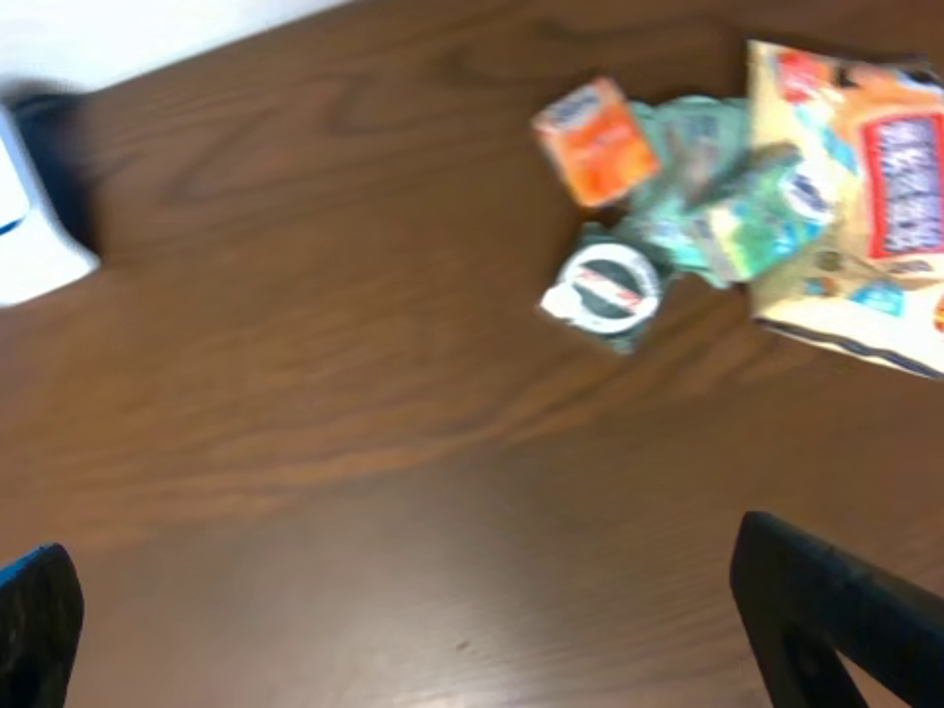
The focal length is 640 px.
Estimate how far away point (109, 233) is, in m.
0.50
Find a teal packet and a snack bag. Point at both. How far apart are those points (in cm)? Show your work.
Teal packet: at (604, 295), depth: about 40.3 cm
Snack bag: at (868, 294), depth: about 35.3 cm
Offset in the image plane: about 13.1 cm
Depth offset = 40.3 - 35.3 = 5.0 cm
Straight-line distance = sqrt(offset in the image plane^2 + depth offset^2) = sqrt(13.1^2 + 5.0^2) = 14.0 cm
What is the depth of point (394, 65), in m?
0.48
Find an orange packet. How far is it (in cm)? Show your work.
Pixel: (587, 128)
Edges: (569, 96), (625, 193)
Span in pixels = sqrt((625 - 569)^2 + (193 - 96)^2) = 112 px
Real span: about 7.7 cm
Depth = focal length * real span / span in pixels = 640 * 7.7 / 112 = 44.0 cm
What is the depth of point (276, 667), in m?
0.43
